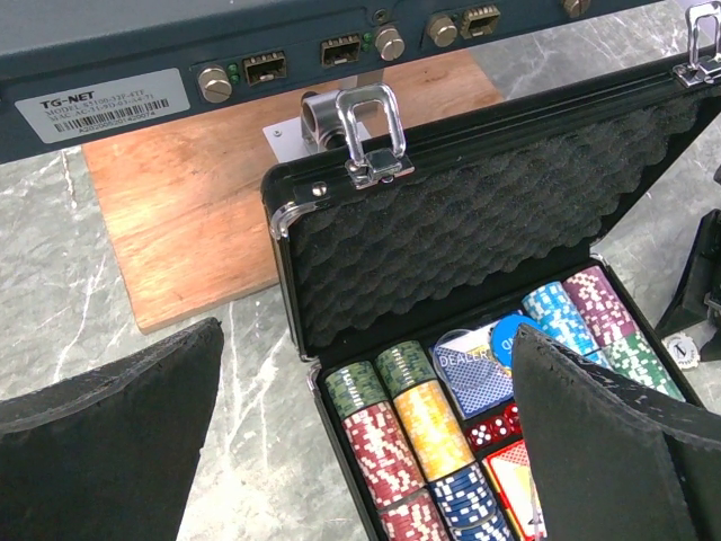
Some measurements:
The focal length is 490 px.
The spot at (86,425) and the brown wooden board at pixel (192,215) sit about 0.410 m from each other.
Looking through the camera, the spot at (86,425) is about 0.082 m away.
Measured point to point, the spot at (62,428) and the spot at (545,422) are 0.098 m apart.
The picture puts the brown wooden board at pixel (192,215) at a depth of 0.468 m.
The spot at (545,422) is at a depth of 0.114 m.
